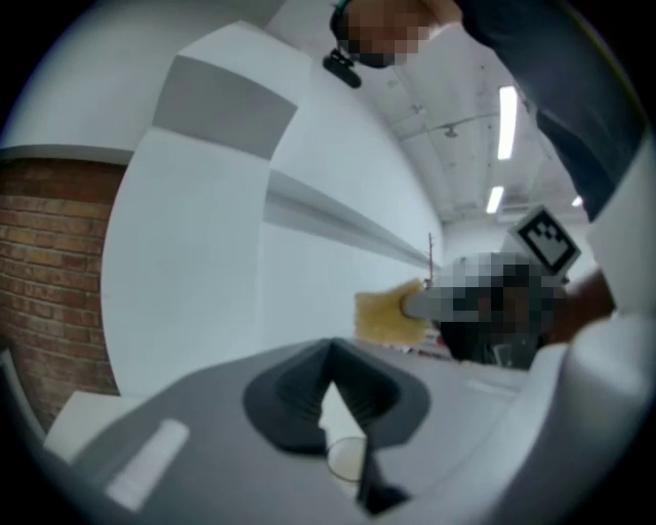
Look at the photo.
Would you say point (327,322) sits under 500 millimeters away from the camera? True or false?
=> false
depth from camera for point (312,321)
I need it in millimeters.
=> 772
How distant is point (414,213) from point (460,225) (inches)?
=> 159.4
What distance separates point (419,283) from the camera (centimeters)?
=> 16.4
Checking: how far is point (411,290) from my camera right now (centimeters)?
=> 16.1
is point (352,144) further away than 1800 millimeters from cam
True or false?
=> false
